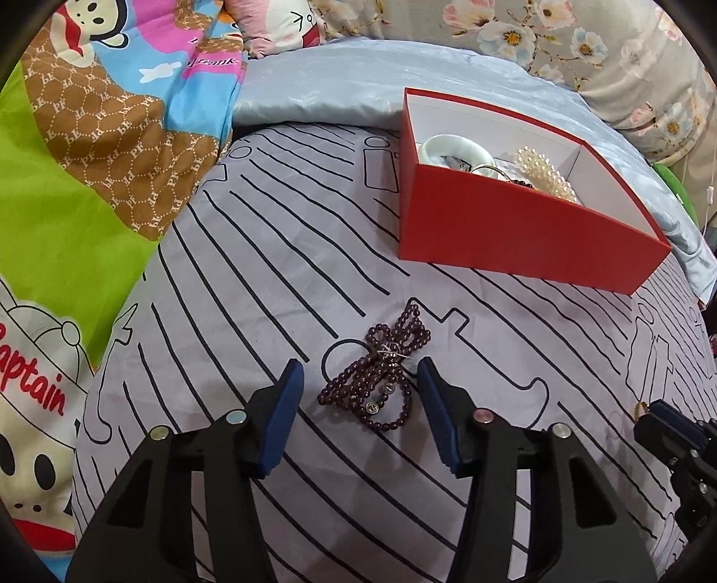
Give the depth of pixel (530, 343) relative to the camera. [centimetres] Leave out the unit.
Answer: 13.5
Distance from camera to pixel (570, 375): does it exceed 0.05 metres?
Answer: yes
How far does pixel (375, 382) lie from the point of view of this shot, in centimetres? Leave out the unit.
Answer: 11.9
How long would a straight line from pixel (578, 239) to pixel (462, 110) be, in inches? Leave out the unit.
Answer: 7.3
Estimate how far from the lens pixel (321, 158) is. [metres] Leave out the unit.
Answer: 0.230
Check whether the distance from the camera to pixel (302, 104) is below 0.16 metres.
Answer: no
